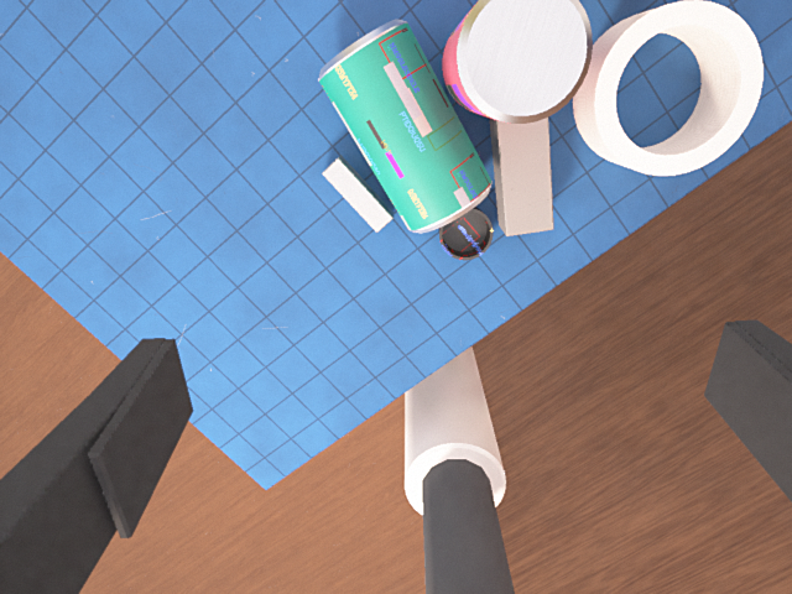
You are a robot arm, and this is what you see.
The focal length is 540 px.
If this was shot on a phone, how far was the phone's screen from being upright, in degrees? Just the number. 69
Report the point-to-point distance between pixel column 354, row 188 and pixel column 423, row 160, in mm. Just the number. 72
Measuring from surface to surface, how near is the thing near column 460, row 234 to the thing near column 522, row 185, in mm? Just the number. 7
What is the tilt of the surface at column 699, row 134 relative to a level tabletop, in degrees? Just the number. 90
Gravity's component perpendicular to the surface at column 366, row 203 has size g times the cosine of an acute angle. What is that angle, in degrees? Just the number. 1
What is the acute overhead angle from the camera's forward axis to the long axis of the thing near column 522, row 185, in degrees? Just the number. 11
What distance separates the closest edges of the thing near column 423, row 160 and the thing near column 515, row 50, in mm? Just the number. 5
